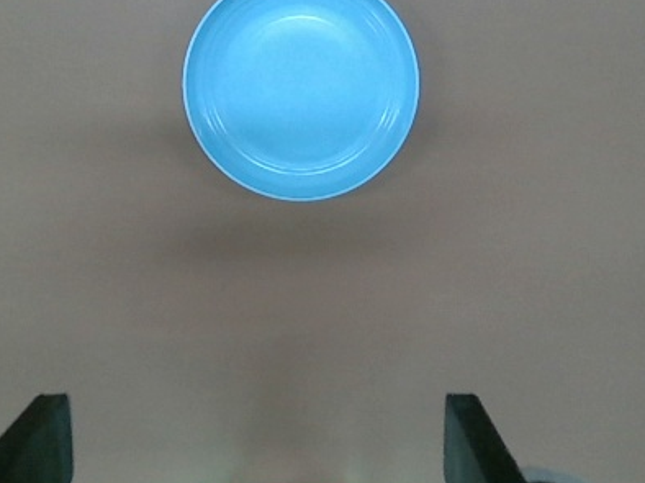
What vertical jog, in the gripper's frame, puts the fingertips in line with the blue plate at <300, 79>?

4.1in up

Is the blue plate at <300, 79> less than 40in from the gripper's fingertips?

Yes

